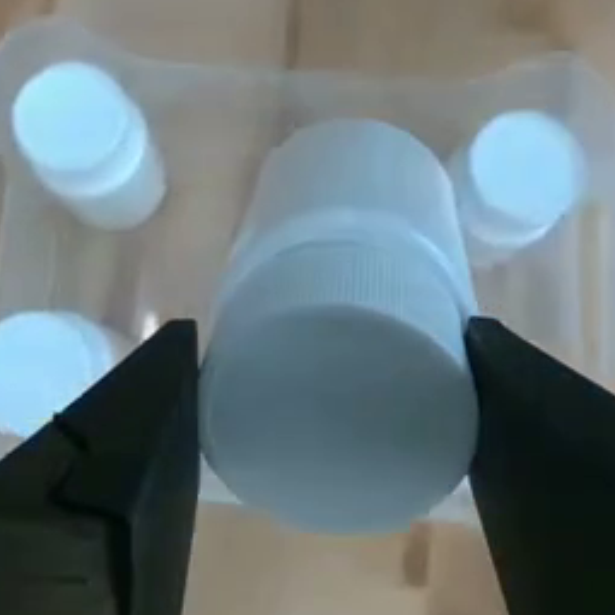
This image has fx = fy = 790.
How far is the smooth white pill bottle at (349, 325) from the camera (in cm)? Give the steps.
True size ≈ 3.2 cm
Edge pixels: (211, 325), (464, 325)
Size in pixels = 464 − 211 = 253 px
Depth = focal length × true size / size in pixels = 790 × 3.2 / 253 = 10.0 cm
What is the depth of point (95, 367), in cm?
22.5
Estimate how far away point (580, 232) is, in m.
0.312
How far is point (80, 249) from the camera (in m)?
0.309
